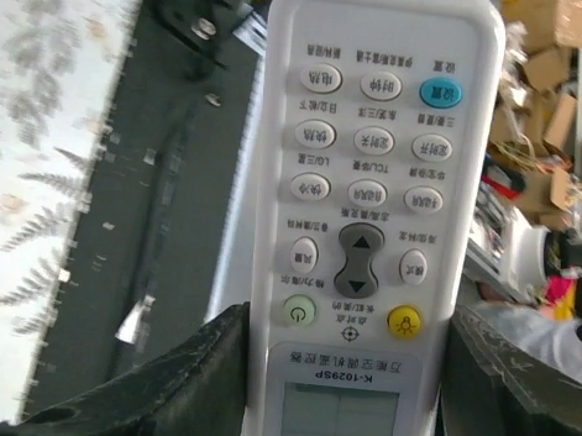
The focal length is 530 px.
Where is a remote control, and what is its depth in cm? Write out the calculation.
Pixel: (384, 48)
Opposite edges: (255, 228), (463, 252)
Apparent size = √((463 − 255)² + (252 − 228)²) = 209 px
True size ≈ 4.7 cm
Distance from the camera = focal length × true size ÷ apparent size = 530 × 4.7 ÷ 209 = 11.9 cm
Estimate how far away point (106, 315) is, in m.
0.35
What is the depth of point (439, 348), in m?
0.13
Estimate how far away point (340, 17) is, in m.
0.11
